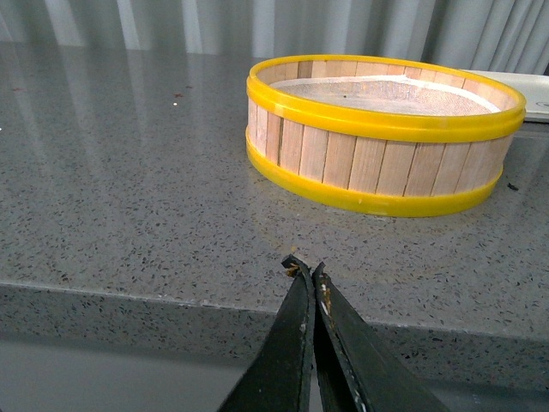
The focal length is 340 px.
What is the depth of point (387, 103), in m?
0.361
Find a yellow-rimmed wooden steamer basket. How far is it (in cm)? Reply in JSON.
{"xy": [355, 158], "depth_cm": 21.4}
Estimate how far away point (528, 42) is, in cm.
68.6
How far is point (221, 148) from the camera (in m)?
0.312
